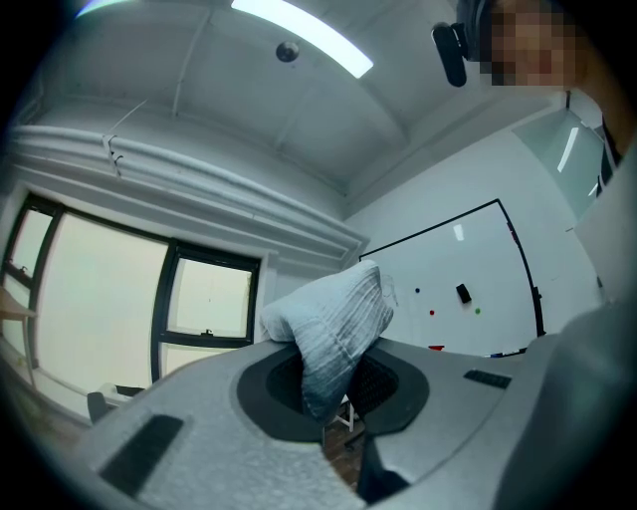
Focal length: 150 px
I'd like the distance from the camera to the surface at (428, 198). 123.2 centimetres.
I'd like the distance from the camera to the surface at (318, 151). 193.9 centimetres.
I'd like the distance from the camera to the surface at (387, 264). 117.2 centimetres.
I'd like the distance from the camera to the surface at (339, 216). 221.6 centimetres.
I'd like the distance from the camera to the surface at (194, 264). 121.3 centimetres.
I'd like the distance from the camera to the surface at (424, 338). 81.0 centimetres.
